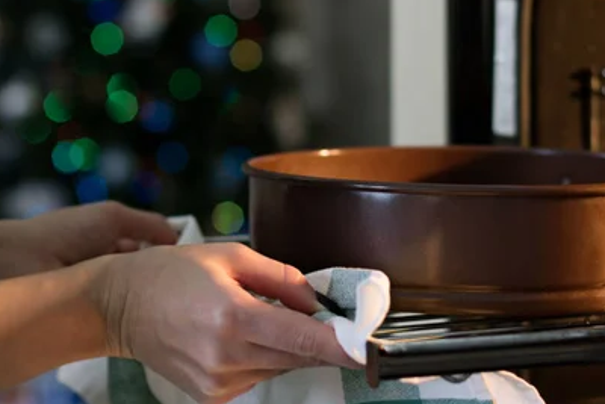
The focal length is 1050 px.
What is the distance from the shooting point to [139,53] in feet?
8.95

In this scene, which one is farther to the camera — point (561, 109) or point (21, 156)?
point (21, 156)

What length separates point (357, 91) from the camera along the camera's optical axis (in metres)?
3.31

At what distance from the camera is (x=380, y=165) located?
846 mm

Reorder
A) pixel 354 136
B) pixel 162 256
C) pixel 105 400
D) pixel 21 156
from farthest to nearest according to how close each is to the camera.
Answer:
pixel 354 136 → pixel 21 156 → pixel 105 400 → pixel 162 256

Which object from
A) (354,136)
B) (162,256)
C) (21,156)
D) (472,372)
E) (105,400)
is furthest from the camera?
(354,136)

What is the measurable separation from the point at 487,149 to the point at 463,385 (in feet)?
0.94

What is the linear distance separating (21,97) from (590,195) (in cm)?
234

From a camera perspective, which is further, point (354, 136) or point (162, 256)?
point (354, 136)

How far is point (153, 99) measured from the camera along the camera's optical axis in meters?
2.75

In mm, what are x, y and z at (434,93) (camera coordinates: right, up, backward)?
(198, 163, -1566)

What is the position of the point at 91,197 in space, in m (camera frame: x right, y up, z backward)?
(-0.56, 0.01, -2.77)

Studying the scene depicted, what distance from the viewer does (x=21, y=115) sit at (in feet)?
9.02

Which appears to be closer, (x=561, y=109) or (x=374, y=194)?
(x=374, y=194)

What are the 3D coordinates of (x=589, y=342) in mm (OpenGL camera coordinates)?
(149, -73, -549)

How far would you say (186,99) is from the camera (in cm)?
274

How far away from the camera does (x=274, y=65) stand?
110 inches

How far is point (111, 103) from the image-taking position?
272 centimetres

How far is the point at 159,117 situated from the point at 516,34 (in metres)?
1.85

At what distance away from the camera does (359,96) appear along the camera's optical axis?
331cm

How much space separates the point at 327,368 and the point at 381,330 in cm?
8

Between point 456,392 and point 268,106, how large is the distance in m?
2.22

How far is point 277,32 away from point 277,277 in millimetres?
2273
